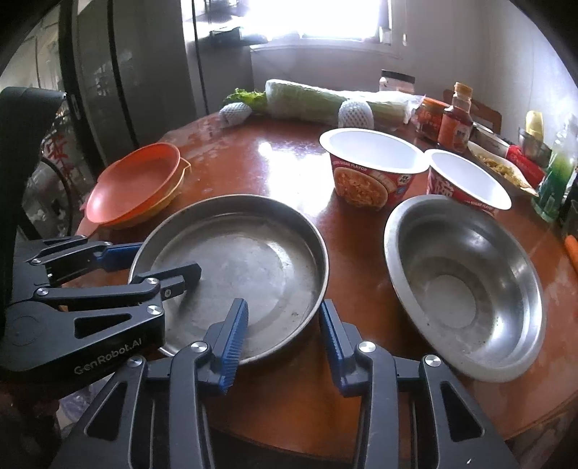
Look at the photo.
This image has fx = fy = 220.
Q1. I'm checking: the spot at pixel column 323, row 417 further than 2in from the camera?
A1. yep

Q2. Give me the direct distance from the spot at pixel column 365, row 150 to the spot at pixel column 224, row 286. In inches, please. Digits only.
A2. 8.2

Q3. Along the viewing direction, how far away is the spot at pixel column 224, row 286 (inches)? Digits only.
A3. 5.9

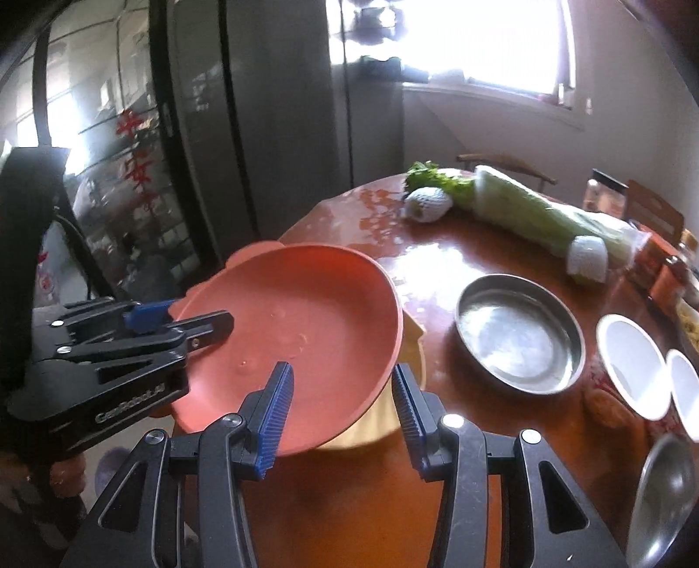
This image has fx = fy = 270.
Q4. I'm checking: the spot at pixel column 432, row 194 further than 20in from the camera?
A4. nope

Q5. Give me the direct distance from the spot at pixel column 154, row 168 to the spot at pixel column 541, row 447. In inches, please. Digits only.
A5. 64.5

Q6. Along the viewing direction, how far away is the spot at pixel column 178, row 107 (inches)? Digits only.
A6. 36.2

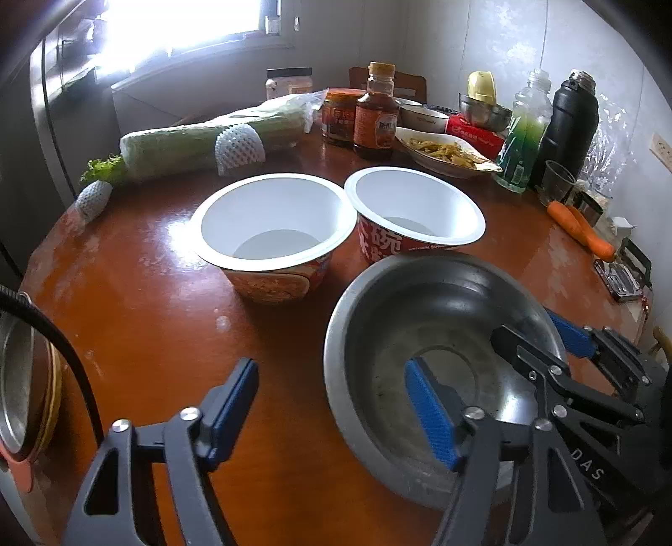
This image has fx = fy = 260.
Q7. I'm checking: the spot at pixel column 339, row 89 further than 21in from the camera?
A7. nope

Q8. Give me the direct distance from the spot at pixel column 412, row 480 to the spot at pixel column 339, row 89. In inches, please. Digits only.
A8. 19.4

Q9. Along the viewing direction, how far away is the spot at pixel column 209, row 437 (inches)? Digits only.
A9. 2.6

